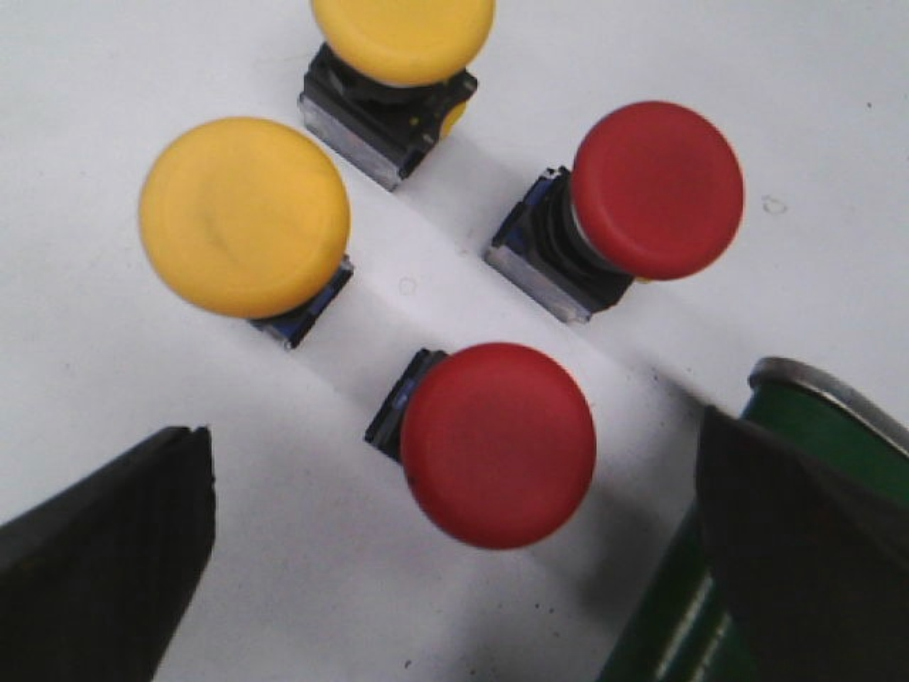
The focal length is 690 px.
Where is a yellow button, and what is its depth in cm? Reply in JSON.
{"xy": [245, 212], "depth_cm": 13.0}
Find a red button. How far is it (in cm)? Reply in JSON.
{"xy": [497, 429], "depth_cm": 13.3}
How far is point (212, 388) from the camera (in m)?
0.195
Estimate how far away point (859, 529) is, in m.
0.076
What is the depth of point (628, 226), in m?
0.145
